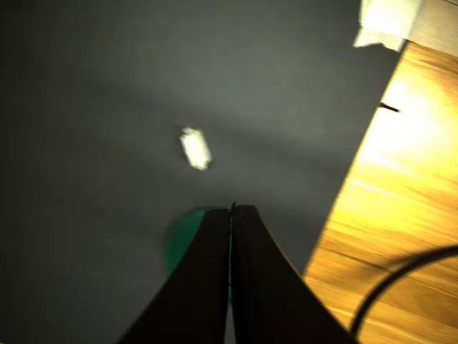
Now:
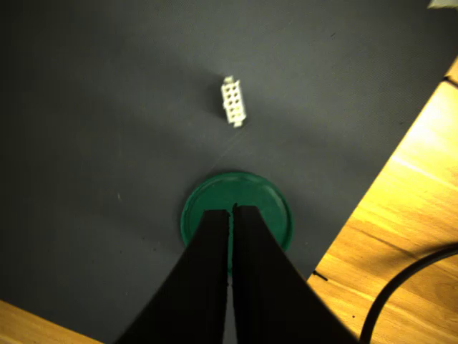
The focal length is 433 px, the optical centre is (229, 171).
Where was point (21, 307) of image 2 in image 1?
out of view
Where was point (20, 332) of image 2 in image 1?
out of view
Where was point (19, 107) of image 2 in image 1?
out of view
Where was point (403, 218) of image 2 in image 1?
[370, 234]
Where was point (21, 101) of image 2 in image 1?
out of view
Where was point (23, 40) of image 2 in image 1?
out of view
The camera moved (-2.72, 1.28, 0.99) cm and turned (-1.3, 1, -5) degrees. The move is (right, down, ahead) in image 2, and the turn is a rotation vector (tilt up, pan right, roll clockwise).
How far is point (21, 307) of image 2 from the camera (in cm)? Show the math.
Match in image 1: out of view, so can't triangulate
Depth ≈ 32.1 cm
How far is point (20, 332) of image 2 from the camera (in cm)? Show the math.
Match in image 1: out of view, so can't triangulate
Depth ≈ 32.6 cm
